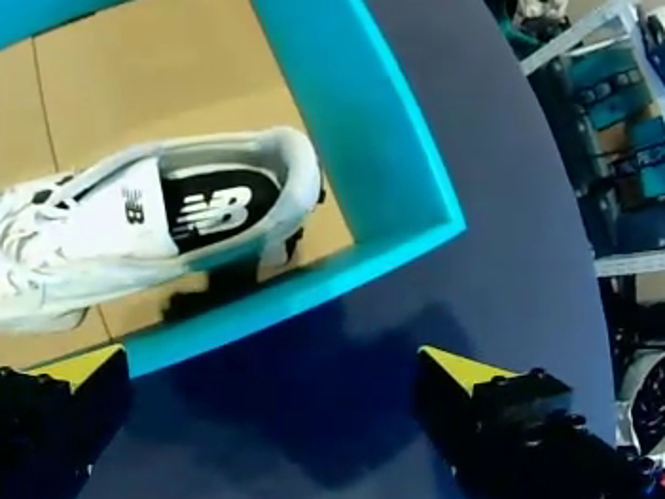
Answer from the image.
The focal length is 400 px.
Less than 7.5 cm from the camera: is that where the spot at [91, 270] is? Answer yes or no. No
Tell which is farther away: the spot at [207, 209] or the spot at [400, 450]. The spot at [400, 450]
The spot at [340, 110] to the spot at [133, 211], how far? Approximately 15.8 cm
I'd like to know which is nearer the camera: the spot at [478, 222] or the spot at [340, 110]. The spot at [340, 110]
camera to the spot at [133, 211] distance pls Approximately 18.0 cm
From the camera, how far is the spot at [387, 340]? Approximately 34.2 cm
